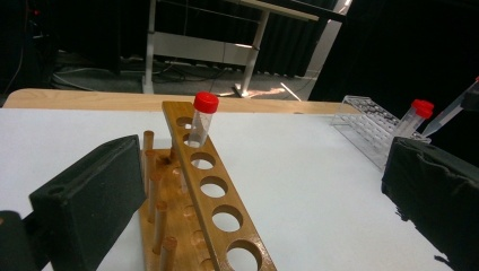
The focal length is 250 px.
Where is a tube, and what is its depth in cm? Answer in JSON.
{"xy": [201, 121], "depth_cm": 21.7}
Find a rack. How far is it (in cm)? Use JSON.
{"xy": [220, 198], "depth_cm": 18.7}
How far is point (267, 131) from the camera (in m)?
0.455
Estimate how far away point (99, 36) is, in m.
1.471
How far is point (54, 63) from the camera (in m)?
1.591
